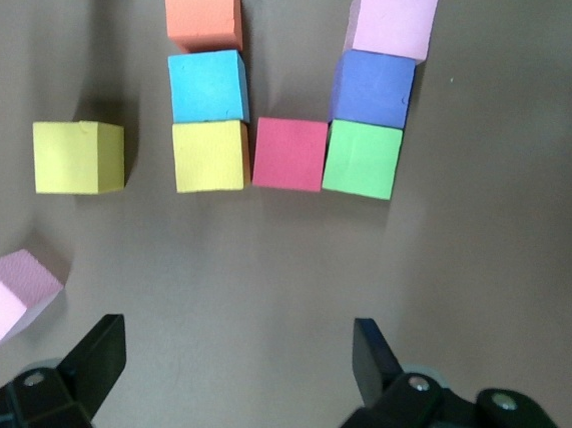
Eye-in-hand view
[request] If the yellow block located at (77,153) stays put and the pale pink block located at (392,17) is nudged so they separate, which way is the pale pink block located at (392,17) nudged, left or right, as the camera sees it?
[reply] Right
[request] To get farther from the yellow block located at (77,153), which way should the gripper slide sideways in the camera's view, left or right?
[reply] Right
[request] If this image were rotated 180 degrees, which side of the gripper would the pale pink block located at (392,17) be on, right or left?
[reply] Left
